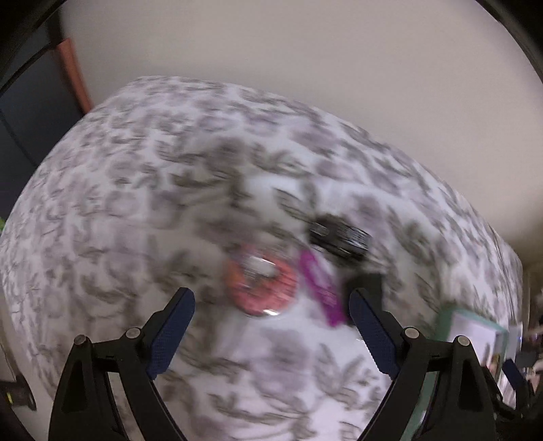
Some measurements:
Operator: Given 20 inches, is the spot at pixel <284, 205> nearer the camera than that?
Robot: Yes
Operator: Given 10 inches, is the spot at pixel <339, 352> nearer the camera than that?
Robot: Yes
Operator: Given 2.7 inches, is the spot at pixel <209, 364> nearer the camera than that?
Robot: No
